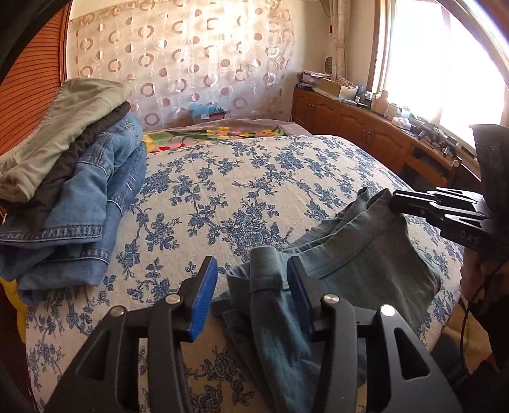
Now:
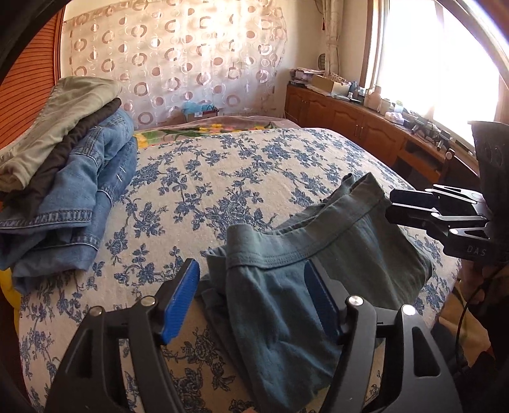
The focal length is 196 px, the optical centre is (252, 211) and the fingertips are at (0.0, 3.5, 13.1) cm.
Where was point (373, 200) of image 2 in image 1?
[390, 216]
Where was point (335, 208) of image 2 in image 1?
[353, 225]
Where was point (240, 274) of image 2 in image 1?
[264, 297]
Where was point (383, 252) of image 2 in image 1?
[397, 269]
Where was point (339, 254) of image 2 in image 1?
[357, 272]
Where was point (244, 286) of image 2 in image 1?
[268, 309]
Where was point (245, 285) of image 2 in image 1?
[269, 307]
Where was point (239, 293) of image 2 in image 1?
[263, 316]
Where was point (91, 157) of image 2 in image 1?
[100, 167]
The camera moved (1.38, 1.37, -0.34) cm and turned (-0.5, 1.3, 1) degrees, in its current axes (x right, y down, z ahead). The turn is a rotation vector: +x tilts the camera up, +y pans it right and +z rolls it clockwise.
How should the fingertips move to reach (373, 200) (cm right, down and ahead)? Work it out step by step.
In image 1: (390, 216)
Lens distortion: too large to triangulate
Depth ≈ 17.0 cm
Right of the camera ≈ 12.2 cm
Down from the camera ≈ -1.1 cm
From the fingertips = (right, down, depth) - fingertips = (12.2, -1.1, 17.0) - (0.0, 3.5, 13.1) = (12.2, -4.6, 3.9) cm
Between the fingers? no
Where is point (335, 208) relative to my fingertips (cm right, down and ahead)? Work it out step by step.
In image 1: (353, 225)
Lens distortion: too large to triangulate
Depth ≈ 17.5 cm
Right of the camera ≈ 7.9 cm
Down from the camera ≈ -0.3 cm
From the fingertips = (right, down, depth) - fingertips = (7.9, -0.3, 17.5) - (0.0, 3.5, 13.1) = (7.9, -3.8, 4.4) cm
Between the fingers? no
